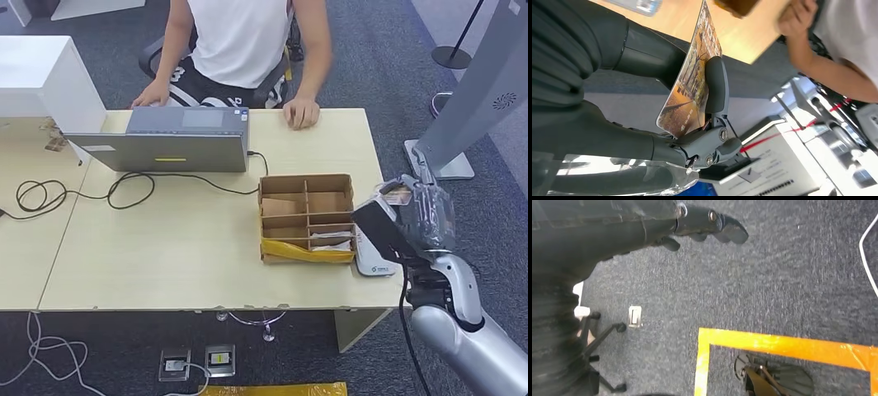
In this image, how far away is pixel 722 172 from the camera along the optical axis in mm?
1135
